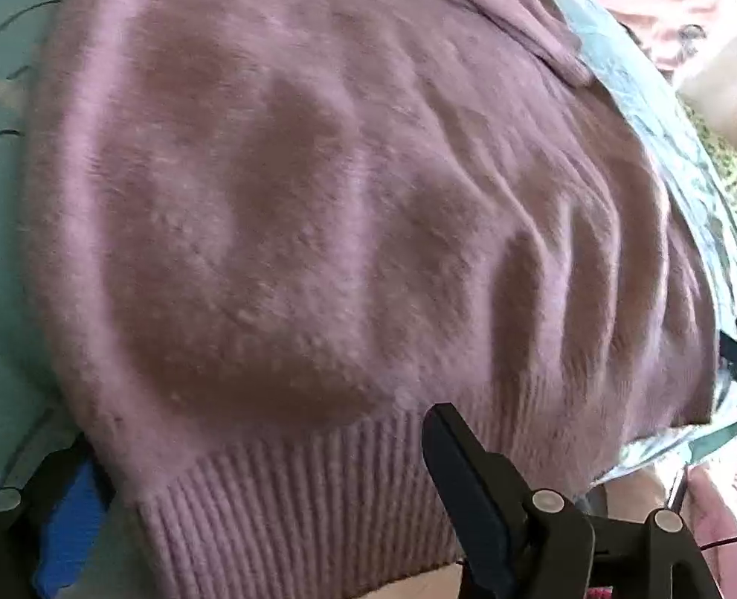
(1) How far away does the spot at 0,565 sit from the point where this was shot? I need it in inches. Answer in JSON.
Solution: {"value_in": 1.7}
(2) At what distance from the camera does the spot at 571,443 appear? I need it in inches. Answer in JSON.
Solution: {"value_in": 7.2}
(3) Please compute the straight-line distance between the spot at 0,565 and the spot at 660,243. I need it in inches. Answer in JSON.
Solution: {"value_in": 14.3}
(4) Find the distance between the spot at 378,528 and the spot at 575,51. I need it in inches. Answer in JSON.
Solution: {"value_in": 19.1}
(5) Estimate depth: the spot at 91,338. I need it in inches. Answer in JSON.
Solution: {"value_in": 3.6}
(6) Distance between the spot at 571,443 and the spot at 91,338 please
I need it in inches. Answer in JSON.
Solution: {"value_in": 7.4}
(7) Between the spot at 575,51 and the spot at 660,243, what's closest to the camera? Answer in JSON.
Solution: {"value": "spot at 660,243"}
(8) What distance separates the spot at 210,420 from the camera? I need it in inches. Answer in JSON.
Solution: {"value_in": 4.2}
